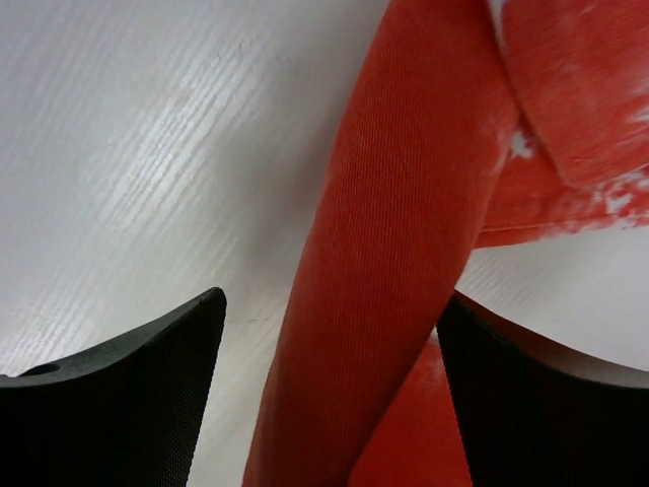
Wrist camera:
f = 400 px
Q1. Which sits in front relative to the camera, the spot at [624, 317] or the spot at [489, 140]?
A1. The spot at [489, 140].

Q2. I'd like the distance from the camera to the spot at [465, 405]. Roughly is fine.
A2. About 5 inches.

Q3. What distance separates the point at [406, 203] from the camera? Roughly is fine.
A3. About 4 inches.

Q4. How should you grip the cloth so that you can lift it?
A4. Pinch a fold firmly between the fingers.

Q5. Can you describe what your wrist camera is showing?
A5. A red piece of fabric with some white patterning lies in folds on a pale surface, with the dark fingers of my gripper on either side of part of it.

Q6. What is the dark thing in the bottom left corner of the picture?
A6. One of my gripper's fingers.

